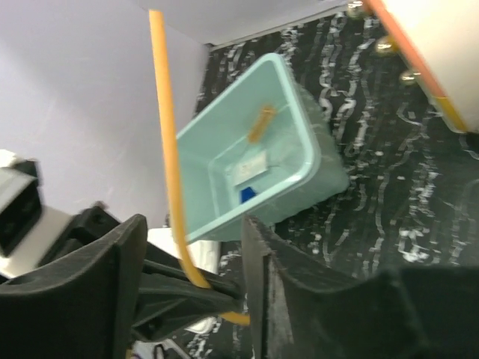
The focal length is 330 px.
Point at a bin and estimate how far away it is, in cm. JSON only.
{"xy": [293, 158], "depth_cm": 57.2}
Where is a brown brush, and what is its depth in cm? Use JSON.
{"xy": [267, 114], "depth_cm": 55.4}
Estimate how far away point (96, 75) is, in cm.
75.0
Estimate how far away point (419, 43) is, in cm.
23.5
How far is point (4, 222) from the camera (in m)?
0.187
